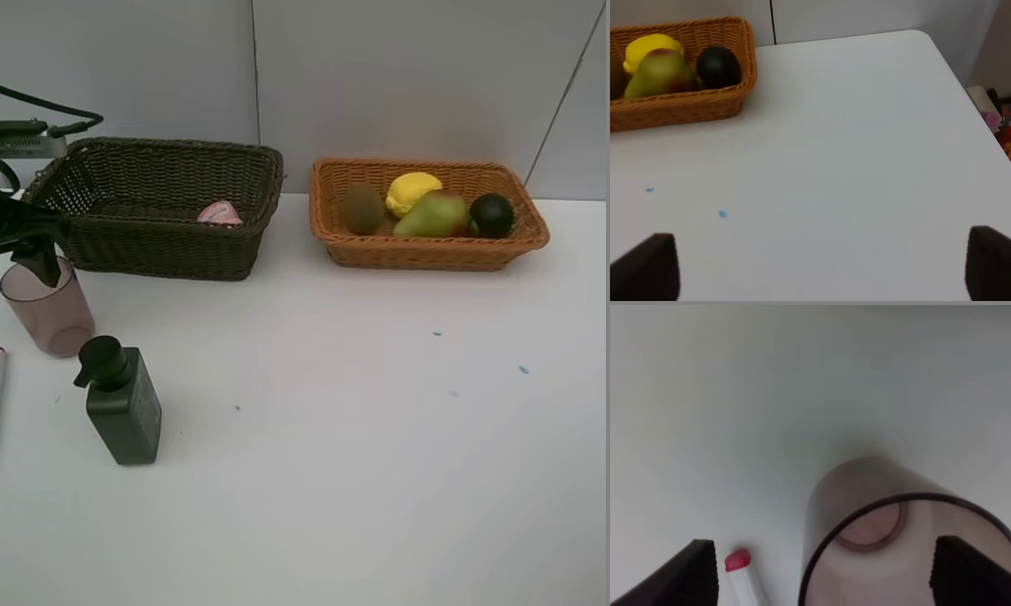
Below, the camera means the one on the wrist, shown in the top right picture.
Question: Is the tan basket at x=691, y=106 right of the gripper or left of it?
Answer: Left

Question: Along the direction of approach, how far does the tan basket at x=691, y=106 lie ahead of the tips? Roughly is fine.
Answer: About 40 cm

